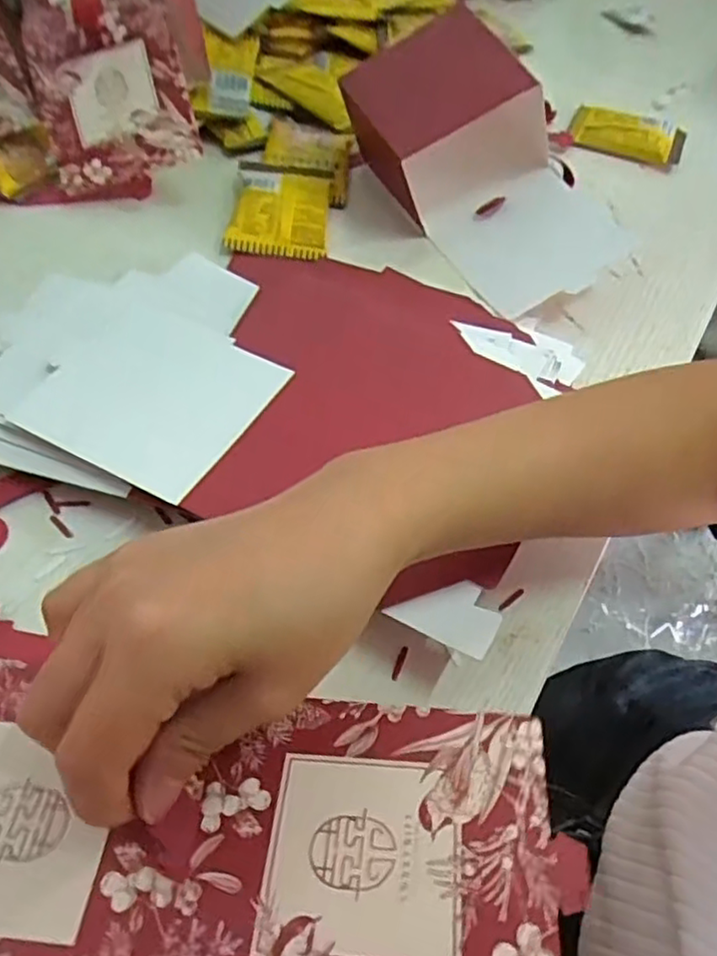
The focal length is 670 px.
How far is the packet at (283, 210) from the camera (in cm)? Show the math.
Edge pixels: (230, 219), (328, 219)
True size ≈ 6.9 cm
Size in the image = 328 - 230 = 98 px
Distance from the camera = focal length * true size / size in the image = 670 * 6.9 / 98 = 47.2 cm
